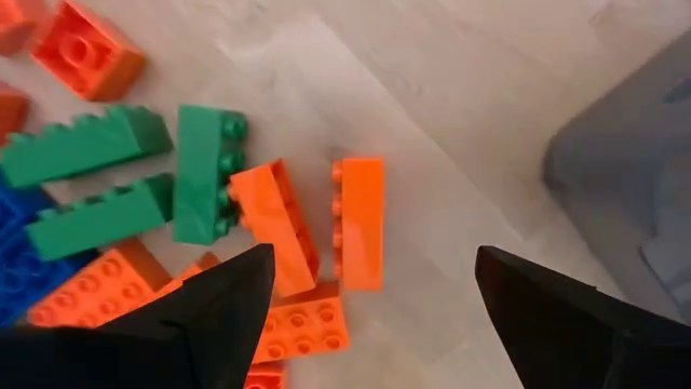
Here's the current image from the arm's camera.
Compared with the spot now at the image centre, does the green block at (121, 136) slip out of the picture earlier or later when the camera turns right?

earlier

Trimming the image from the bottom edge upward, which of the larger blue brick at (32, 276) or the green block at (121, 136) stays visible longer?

the green block

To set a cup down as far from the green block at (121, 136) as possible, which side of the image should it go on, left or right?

right

